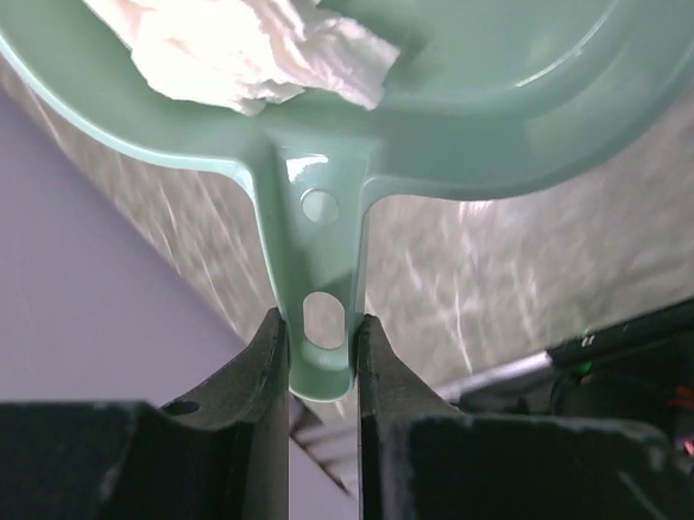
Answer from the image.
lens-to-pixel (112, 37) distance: 4 inches.
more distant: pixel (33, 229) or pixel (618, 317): Pixel (33, 229).
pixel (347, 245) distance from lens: 5 inches.
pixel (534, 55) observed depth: 4 inches.
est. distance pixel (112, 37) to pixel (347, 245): 3 inches.
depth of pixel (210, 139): 4 inches.
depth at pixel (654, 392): 10 inches.
